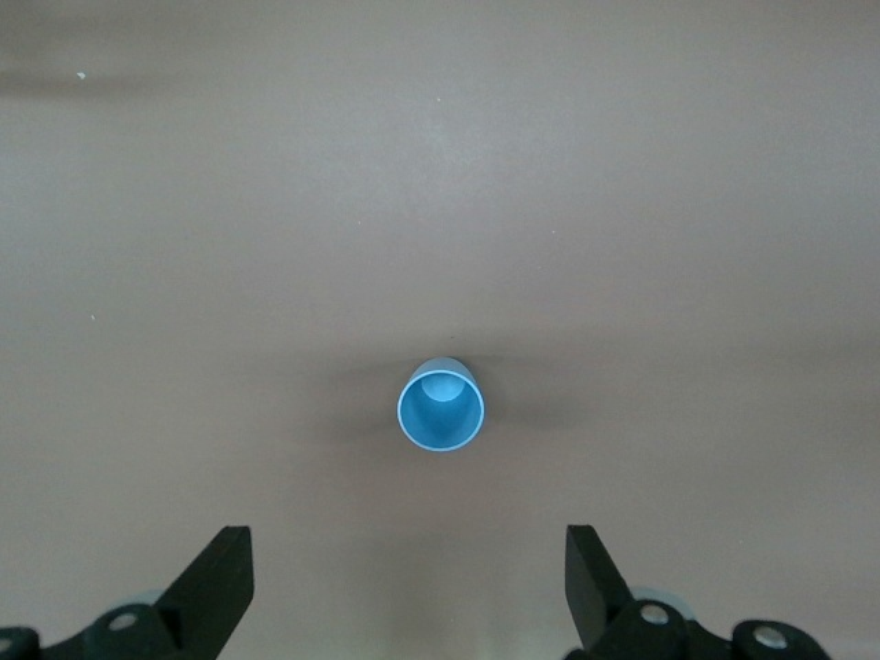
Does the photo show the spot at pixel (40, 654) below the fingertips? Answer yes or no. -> Yes.
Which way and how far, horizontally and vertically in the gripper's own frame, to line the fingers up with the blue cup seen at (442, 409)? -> 0.3 in to the right / 2.1 in down.
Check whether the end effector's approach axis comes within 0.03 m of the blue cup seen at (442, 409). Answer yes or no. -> No.
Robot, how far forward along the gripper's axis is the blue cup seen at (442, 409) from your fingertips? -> 16.2 in.
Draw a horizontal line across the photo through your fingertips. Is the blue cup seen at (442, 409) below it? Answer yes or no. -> No.
